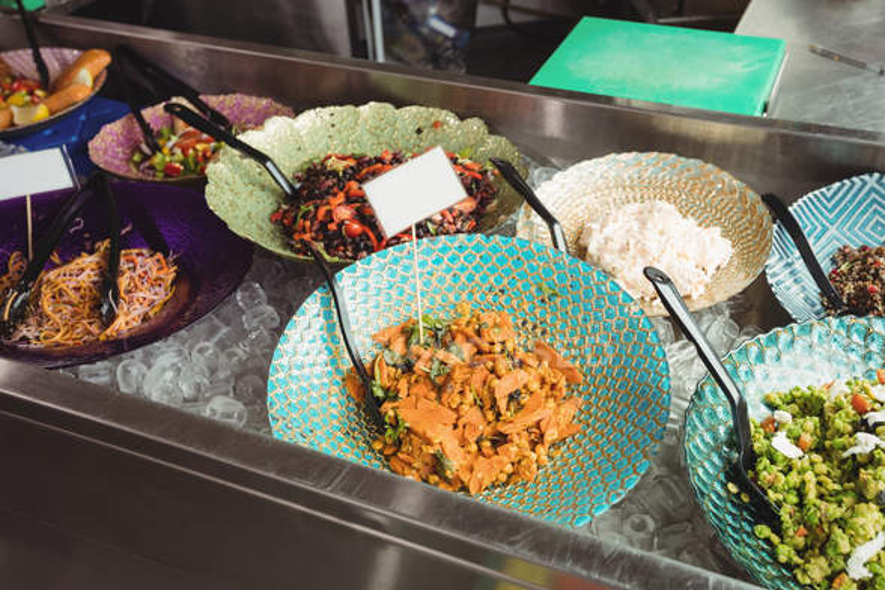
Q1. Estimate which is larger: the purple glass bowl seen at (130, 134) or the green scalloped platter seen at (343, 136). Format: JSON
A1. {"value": "green scalloped platter"}

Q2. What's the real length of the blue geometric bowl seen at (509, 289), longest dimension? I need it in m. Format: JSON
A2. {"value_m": 0.351}

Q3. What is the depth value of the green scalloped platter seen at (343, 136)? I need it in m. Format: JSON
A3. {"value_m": 1.153}

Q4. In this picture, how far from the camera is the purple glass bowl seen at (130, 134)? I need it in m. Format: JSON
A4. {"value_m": 1.247}

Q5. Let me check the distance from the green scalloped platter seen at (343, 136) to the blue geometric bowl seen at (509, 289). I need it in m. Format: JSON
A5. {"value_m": 0.321}

